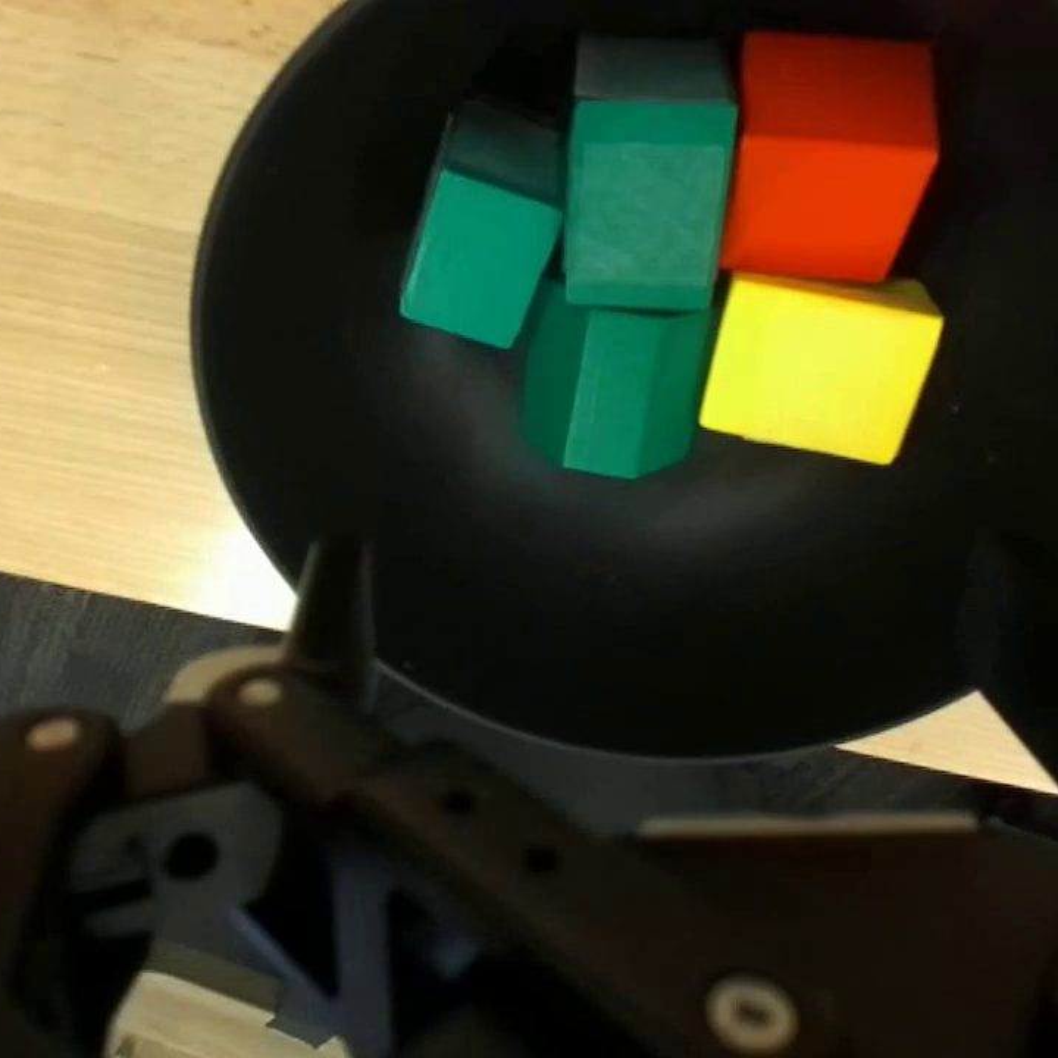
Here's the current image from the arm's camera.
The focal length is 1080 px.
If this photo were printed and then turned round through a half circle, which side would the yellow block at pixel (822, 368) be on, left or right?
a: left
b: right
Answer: a
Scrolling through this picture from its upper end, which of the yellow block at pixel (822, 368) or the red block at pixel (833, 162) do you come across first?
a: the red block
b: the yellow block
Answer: a
